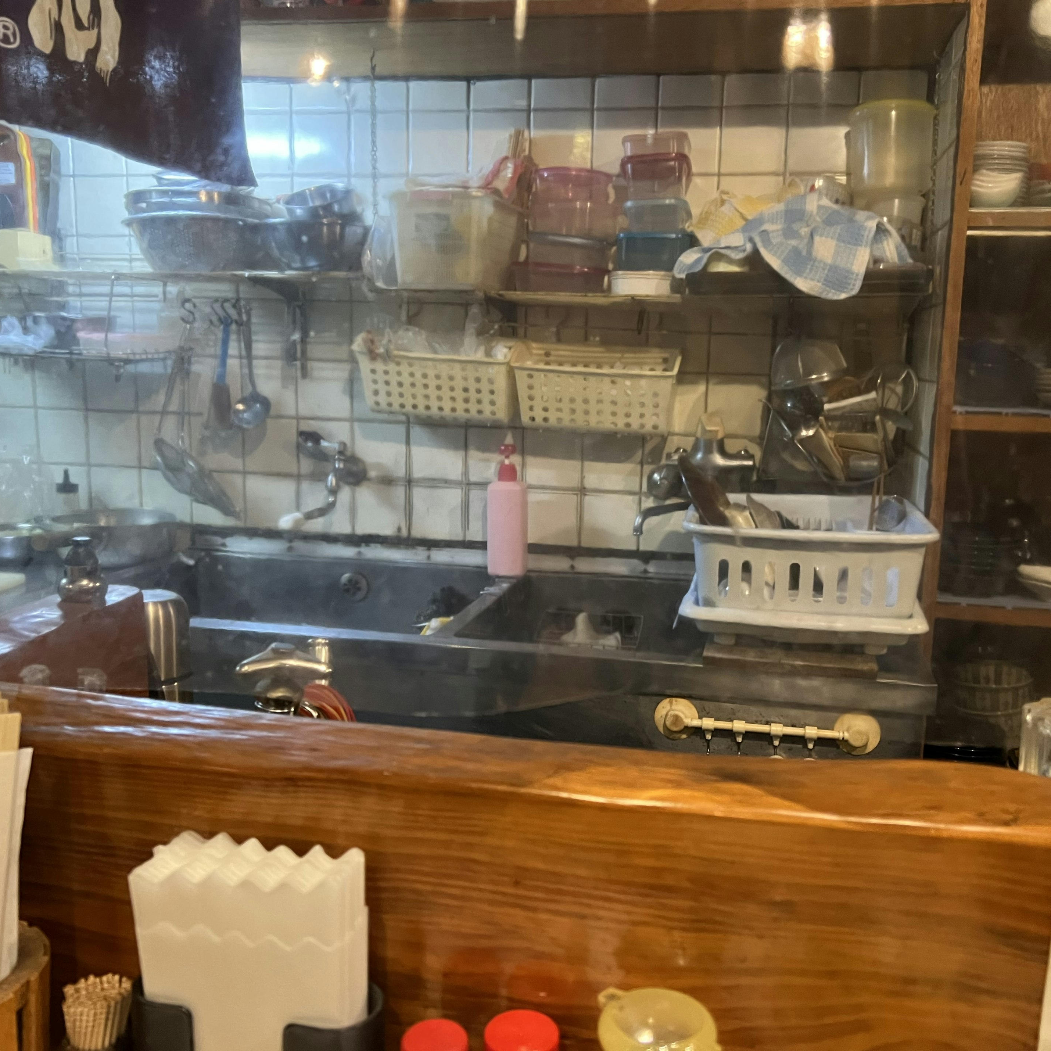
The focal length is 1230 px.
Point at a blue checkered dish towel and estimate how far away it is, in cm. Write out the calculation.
Pixel: (809, 244)
Edges: (679, 258), (904, 247)
Size in pixels = sqrt((904 - 679)**2 + (258 - 247)**2) = 225 px
True size ~ 33.6 cm
Distance from the camera = focal length * true size / size in pixels = 1230 * 33.6 / 225 = 183.7 cm
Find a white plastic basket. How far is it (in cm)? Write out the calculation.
Pixel: (813, 563)
Edges: (697, 566), (920, 563)
Size in pixels = sqrt((920 - 697)**2 + (566 - 563)**2) = 223 px
True size ~ 29.7 cm
Distance from the camera = focal length * true size / size in pixels = 1230 * 29.7 / 223 = 163.8 cm
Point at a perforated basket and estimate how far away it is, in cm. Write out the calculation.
Pixel: (440, 385)
Edges: (360, 377), (515, 394)
Size in pixels = sqrt((515 - 360)**2 + (394 - 377)**2) = 156 px
True size ~ 26.0 cm
Distance from the camera = focal length * true size / size in pixels = 1230 * 26.0 / 156 = 205.0 cm
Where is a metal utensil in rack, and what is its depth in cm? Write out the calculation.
Pixel: (178, 453)
Edges: (185, 309), (198, 502)
Size in pixels = sqrt((198 - 185)**2 + (502 - 309)**2) = 193 px
True size ~ 34.2 cm
Distance from the camera = focal length * true size / size in pixels = 1230 * 34.2 / 193 = 218.0 cm
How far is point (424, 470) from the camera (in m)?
2.18
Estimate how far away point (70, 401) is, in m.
2.17
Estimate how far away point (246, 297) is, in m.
2.08
